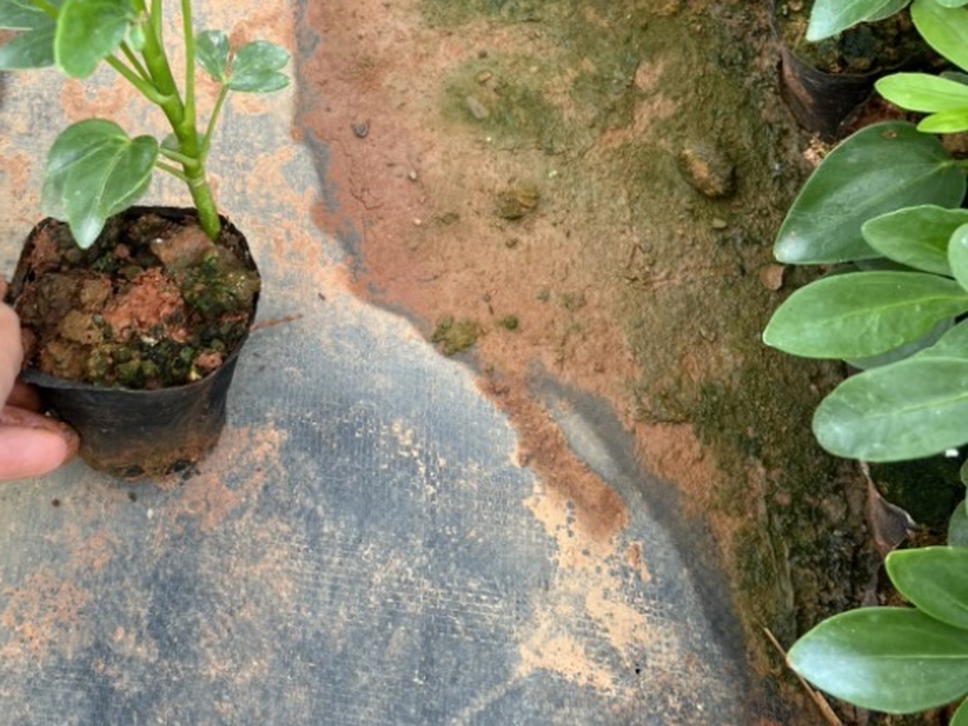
I need the width of the black plastic nursery pot at x=109, y=403. In cm, please. Answer in JSON.
Answer: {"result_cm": 8.4}
Please report the distance between the lens and the black plastic nursery pot at x=109, y=403. In cm, please. Answer in JSON.
Answer: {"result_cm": 73.6}
